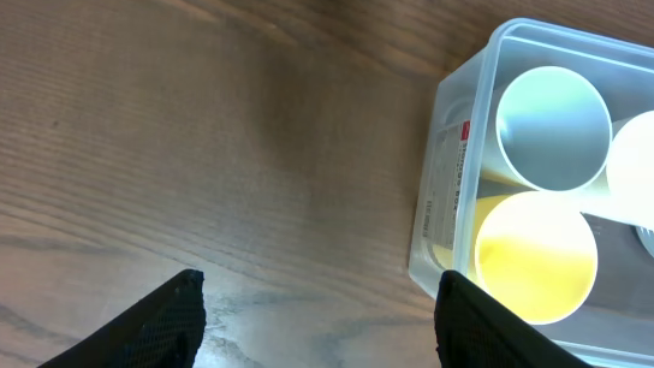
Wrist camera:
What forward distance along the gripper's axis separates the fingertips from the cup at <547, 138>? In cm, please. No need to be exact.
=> The fingertips would draw level with the cup at <547, 138> after a forward move of 16cm.
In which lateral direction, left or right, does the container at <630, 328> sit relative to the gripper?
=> Aligning the TCP with the container at <630, 328> requires a shift to the right.
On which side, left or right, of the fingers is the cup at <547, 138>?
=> Relative to the gripper, the cup at <547, 138> is on the right.
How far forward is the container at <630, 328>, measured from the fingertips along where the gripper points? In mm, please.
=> The fingertips would draw level with the container at <630, 328> after a forward move of 155mm.
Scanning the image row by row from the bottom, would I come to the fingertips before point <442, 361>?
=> No.
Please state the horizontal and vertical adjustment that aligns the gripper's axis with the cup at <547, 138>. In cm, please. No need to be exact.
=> In the gripper's own frame, pointing the fingers straight at the cup at <547, 138> calls for a shift of 16cm right and 3cm down.
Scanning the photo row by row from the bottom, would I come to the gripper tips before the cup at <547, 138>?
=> Yes.
